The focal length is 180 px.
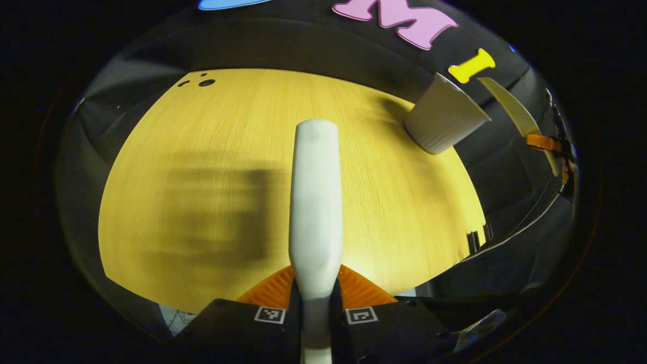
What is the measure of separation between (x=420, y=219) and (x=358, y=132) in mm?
263

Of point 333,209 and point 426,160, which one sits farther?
point 426,160

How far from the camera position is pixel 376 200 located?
11.98 inches

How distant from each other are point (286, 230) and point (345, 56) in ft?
1.952

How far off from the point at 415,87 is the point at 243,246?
76.0 cm

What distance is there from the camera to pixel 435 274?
0.828ft

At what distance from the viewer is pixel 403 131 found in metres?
0.466

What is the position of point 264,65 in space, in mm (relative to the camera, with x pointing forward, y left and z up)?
(457, 200, 473)

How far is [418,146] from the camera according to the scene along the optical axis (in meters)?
0.449

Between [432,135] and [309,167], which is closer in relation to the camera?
[309,167]

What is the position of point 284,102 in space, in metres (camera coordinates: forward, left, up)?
(0.390, 0.095, 0.231)

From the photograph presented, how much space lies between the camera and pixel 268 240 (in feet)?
0.723

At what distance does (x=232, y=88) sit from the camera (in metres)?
0.376

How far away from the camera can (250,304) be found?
6.0 centimetres

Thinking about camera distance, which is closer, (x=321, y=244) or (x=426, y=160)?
(x=321, y=244)

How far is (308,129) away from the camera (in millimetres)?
131

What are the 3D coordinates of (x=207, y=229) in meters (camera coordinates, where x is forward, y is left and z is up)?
(0.198, 0.163, -0.077)

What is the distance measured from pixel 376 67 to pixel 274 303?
2.272 feet

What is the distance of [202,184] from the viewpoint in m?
0.230

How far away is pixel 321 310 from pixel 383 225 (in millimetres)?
228

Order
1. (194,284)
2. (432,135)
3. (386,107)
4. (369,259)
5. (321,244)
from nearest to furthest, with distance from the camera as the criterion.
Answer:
(321,244)
(194,284)
(369,259)
(432,135)
(386,107)

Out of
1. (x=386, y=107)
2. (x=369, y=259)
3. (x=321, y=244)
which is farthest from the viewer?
(x=386, y=107)

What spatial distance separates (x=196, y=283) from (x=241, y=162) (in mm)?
231
